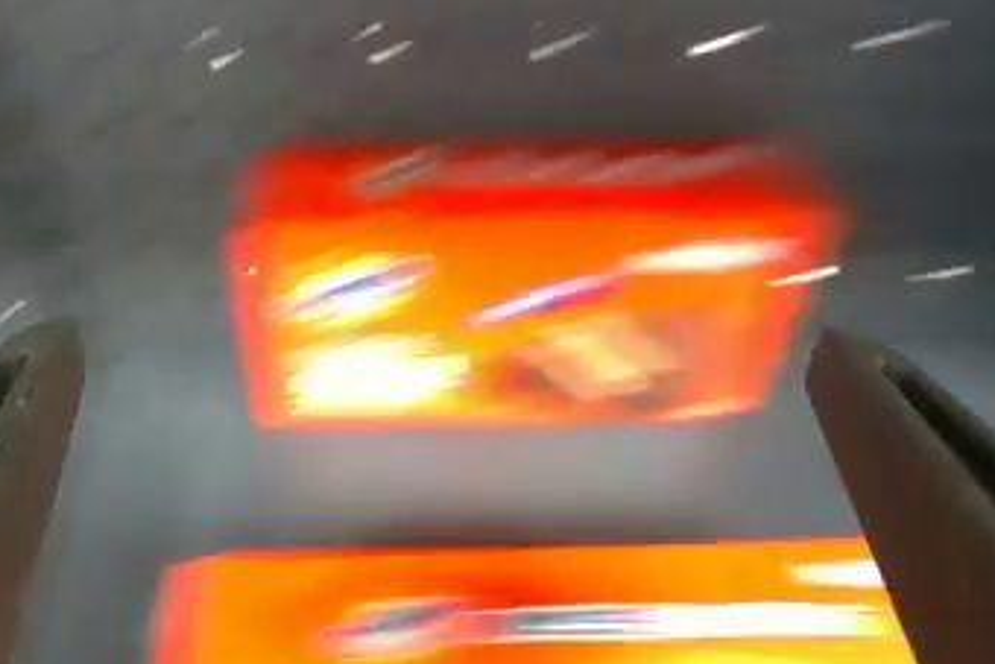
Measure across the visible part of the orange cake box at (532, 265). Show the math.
Actual span: about 10.8 cm
Opposite edges: (531, 147), (535, 422)
Span in the image = sqrt((535 - 531)^2 + (422 - 147)^2) = 275 px
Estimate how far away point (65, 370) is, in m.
0.115
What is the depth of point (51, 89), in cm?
32.0
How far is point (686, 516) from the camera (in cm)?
36.8
